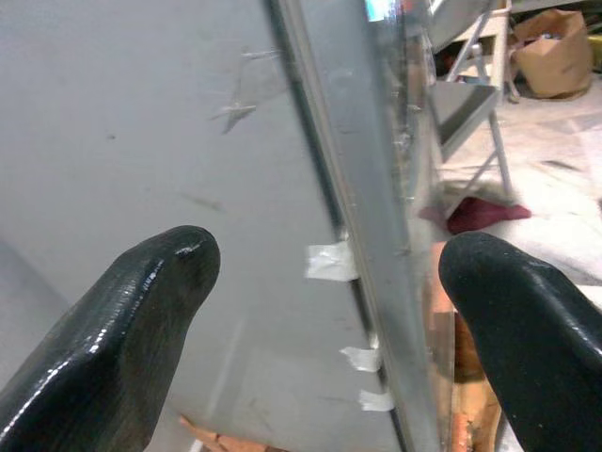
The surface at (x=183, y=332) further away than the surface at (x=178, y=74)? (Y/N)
N

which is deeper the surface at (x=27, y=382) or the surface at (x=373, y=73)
The surface at (x=373, y=73) is the more distant one.

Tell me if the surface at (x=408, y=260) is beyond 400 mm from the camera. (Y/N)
N

